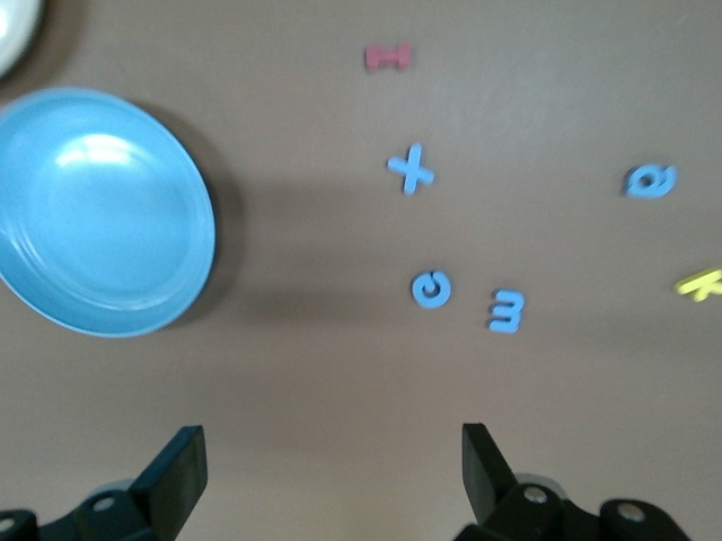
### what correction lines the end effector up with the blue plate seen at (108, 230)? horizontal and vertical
Left by 20.2 cm, up by 7.1 cm.

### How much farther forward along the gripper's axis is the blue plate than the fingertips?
21.4 cm.

